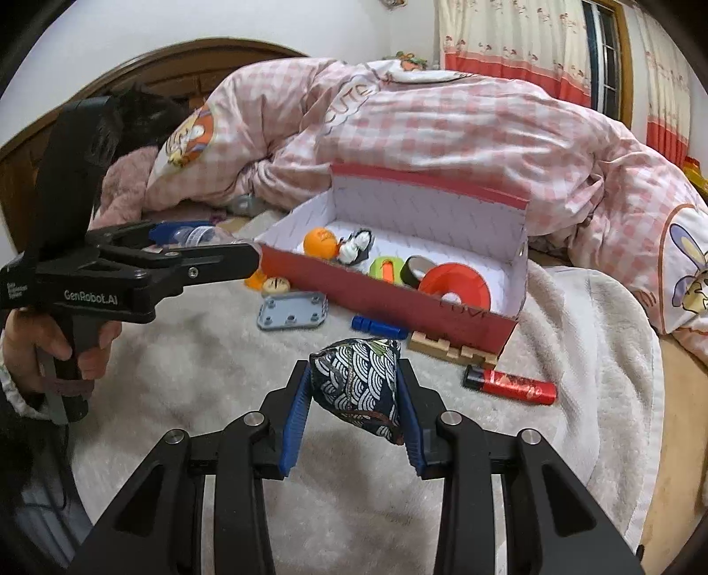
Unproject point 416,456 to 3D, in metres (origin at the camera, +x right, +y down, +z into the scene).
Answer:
(0.018, 0.046, 0.068)

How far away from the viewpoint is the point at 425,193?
319mm

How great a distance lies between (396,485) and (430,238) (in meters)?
0.306

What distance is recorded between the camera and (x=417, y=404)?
83 millimetres

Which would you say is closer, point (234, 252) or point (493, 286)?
point (234, 252)

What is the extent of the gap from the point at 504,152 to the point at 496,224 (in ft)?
0.292

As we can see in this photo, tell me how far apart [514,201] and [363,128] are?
0.735ft

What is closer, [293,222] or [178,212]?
[293,222]

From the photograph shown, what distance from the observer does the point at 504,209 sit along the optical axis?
272mm

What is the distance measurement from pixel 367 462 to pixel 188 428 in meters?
0.136

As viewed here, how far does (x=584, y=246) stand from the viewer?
0.299 metres

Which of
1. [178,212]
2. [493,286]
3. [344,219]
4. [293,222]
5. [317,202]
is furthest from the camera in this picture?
[178,212]

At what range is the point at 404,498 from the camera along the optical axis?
5.05 inches

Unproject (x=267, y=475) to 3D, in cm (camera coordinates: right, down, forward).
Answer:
(-2.4, 5.0, 6.2)

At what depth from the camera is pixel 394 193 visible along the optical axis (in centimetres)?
34.2

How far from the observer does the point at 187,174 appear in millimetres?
391

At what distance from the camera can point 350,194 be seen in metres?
0.379

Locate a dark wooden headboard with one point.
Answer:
[146,67]
